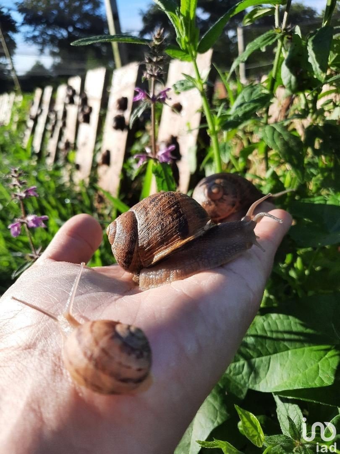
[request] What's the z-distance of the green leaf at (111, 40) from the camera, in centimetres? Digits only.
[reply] 34.4
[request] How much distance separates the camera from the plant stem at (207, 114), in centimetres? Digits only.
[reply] 38.3
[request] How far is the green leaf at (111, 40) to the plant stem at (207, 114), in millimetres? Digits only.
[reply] 98
